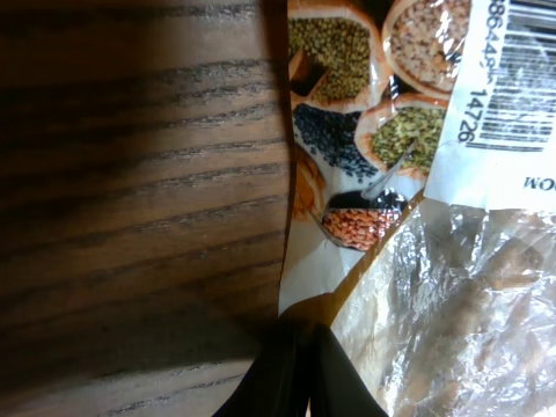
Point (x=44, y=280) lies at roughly 7 cm from the camera.
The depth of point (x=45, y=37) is 5 cm.
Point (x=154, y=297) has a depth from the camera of 8 cm.
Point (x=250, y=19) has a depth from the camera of 6 cm.
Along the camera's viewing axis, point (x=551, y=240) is 10 cm out.
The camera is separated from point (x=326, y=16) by 6 cm.
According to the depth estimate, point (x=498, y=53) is 7 cm from the camera.
